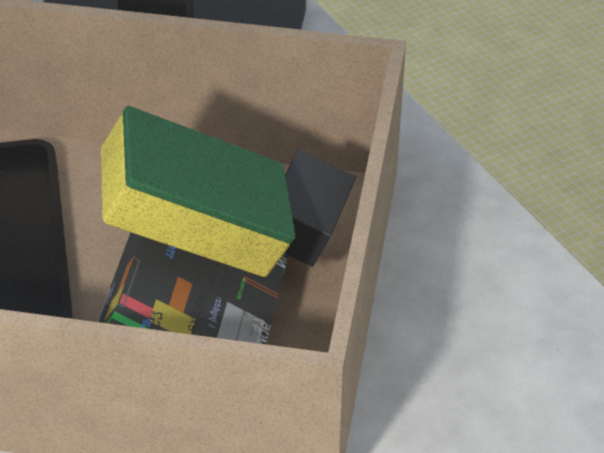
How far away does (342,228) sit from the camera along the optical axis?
1024 millimetres

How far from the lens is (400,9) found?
2837 mm

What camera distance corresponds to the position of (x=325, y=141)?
3.454 ft

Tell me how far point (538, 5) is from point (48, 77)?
1.941 m

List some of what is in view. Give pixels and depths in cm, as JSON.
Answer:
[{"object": "sponge", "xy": [195, 192], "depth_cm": 84.2}]

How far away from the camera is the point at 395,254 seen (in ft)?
3.314

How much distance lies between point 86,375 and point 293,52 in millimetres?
300

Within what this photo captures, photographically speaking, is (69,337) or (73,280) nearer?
(69,337)

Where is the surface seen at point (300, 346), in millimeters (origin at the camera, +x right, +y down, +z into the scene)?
(-1, 79, 943)

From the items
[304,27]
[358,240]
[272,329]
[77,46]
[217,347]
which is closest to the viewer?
[217,347]

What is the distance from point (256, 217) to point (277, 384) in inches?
4.42

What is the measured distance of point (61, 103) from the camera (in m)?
1.071

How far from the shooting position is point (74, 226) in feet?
3.357

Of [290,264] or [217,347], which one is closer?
[217,347]

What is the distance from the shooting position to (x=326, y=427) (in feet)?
2.672

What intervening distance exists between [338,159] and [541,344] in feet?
0.706

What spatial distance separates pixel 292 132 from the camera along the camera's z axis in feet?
3.453

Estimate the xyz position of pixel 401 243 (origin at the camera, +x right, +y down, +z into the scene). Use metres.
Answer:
(0.070, 0.012, 1.018)
